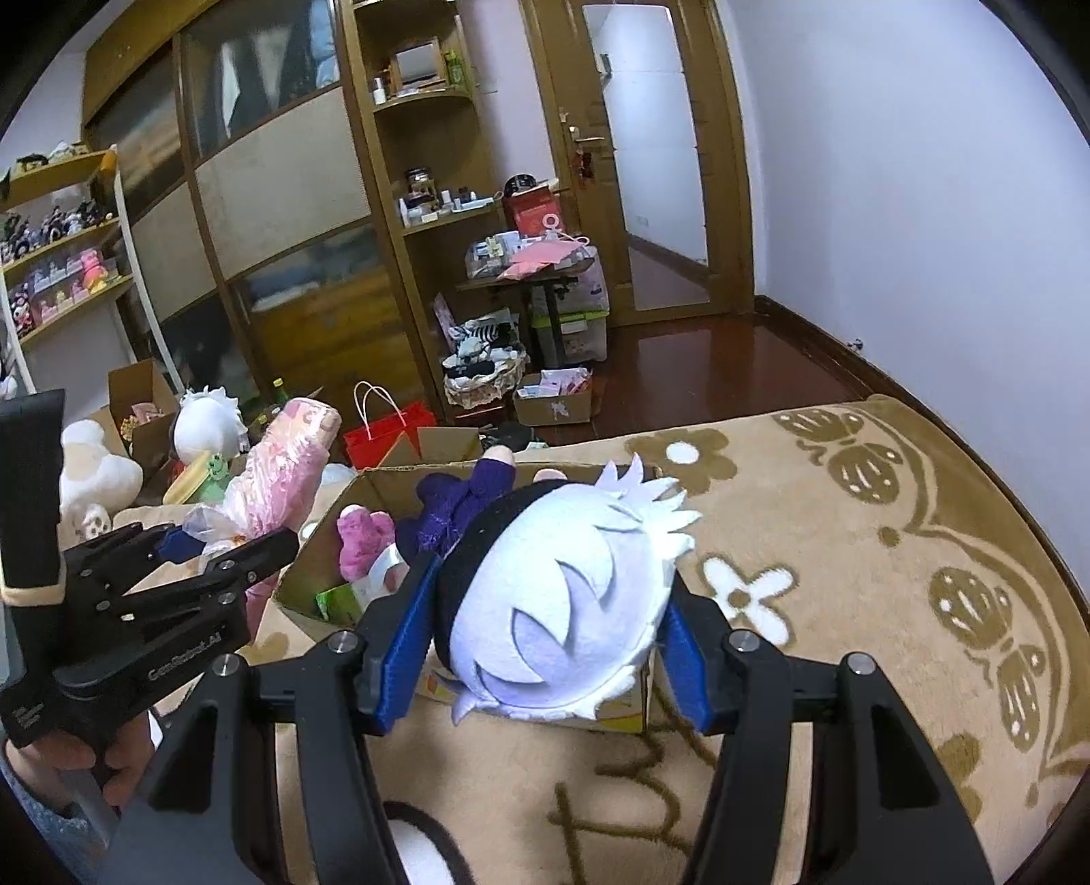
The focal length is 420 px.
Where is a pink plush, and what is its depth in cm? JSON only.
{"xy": [365, 533], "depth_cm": 28.9}
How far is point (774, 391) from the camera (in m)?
1.351
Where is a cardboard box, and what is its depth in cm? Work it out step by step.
Pixel: (543, 410)
Edges: (513, 399), (591, 399)
Apparent span = 591 - 513 = 78 px
Real span ≈ 24.0 cm
Distance = focal length * real span / apparent span = 420 * 24.0 / 78 = 129.2 cm
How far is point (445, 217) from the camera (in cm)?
111.8
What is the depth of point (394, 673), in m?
0.071
